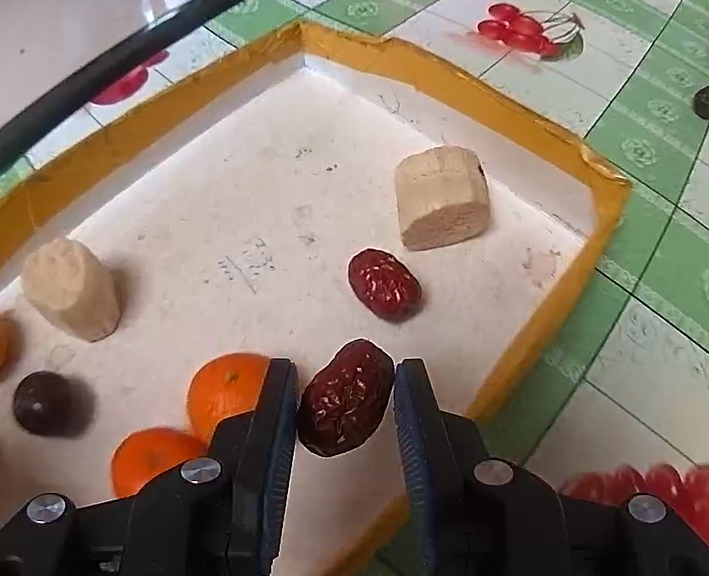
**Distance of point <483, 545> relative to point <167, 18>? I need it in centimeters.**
34

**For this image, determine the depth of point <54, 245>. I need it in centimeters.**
17

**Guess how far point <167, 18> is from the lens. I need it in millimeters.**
288

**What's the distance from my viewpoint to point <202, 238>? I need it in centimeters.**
21

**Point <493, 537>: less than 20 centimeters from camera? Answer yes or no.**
Yes.

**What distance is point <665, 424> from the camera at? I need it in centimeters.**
16

